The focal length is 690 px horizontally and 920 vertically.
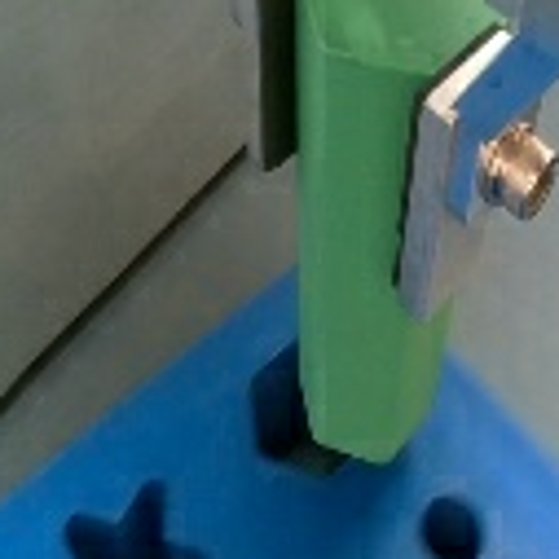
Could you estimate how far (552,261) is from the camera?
32.2 cm

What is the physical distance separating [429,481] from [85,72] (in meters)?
0.211

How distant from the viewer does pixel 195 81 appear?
1.163 feet

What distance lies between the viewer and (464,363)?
29.4 cm

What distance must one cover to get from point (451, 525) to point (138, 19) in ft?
0.759

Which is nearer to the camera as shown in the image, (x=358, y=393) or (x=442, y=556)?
(x=358, y=393)

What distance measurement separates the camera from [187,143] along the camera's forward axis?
35.0 centimetres

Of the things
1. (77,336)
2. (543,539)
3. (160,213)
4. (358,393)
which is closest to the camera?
(358,393)

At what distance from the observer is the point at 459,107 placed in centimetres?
11.1

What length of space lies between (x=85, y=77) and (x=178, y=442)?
0.514 ft

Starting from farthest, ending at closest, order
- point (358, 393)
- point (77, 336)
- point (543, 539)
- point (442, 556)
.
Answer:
point (77, 336), point (442, 556), point (543, 539), point (358, 393)

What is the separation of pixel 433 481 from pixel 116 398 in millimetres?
145

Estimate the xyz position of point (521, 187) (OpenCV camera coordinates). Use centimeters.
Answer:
(3.8, -1.1, 10.6)

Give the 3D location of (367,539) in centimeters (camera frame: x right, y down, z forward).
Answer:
(2.6, 5.8, 20.1)

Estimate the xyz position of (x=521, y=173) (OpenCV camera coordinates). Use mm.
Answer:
(38, -12, 106)

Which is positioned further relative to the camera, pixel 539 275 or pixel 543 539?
pixel 539 275

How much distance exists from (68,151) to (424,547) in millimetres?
203

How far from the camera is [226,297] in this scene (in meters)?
0.322

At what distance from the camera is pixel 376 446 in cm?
18.4

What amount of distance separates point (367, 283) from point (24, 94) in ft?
0.686

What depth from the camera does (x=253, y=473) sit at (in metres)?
0.215

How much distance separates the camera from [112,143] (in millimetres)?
327
